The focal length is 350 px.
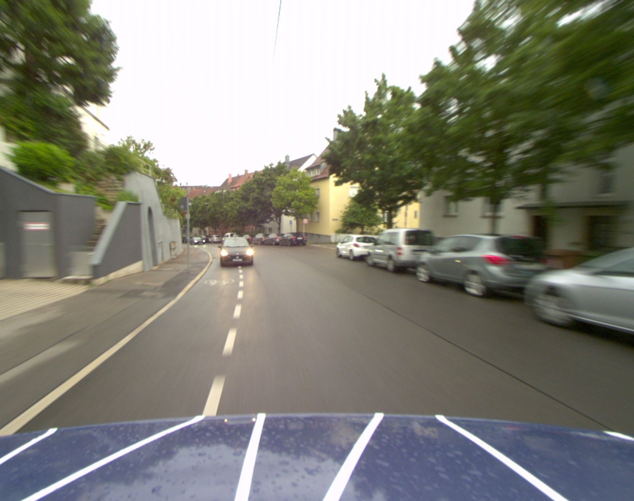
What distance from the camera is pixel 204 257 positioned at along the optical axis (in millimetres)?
22720

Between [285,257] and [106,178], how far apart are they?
1207 cm

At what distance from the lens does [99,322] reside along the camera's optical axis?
629 cm

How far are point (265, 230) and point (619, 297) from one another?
166 feet

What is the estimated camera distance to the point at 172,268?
1608 centimetres

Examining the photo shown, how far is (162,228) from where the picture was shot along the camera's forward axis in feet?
58.5

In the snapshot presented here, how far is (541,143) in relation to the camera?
40.1ft

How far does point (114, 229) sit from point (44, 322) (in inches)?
199

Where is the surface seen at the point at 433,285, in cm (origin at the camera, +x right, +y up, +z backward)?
(355, -111, -1192)

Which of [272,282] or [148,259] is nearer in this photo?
[272,282]

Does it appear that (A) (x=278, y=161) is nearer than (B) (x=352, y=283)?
No

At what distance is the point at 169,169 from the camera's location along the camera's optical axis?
28303 millimetres

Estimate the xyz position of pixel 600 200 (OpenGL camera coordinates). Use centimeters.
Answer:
(934, 170, -1349)

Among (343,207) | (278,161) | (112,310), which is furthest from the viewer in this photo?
(278,161)

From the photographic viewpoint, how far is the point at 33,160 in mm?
8452

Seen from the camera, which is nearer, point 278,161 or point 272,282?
point 272,282

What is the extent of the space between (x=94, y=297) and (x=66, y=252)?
2133 mm

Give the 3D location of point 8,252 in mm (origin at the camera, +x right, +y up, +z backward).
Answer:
(-8737, -60, -8539)

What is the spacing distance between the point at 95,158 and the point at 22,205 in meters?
4.95

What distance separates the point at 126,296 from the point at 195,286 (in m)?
2.53

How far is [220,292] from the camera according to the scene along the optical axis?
995 centimetres

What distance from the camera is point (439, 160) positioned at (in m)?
15.2

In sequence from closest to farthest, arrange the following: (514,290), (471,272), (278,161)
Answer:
(514,290)
(471,272)
(278,161)
